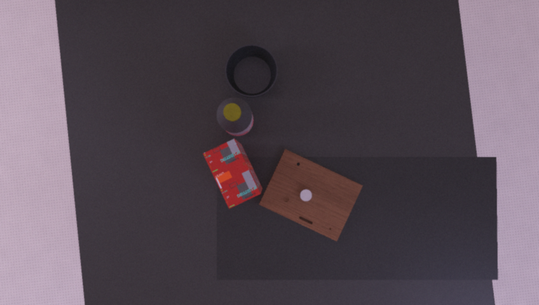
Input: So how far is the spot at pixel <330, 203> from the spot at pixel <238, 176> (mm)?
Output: 276
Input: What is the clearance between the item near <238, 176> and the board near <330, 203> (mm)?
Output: 7
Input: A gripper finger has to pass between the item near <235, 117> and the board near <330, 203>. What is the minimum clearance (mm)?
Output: 80
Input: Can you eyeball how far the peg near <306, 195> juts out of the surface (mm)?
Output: 10
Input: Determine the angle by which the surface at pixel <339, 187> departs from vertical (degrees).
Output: 90
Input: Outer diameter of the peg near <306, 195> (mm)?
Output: 23
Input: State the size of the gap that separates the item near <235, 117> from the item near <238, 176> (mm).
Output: 17
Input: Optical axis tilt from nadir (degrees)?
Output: 2
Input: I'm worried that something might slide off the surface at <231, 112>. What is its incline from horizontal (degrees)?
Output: 0
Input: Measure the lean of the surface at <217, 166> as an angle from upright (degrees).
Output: 90
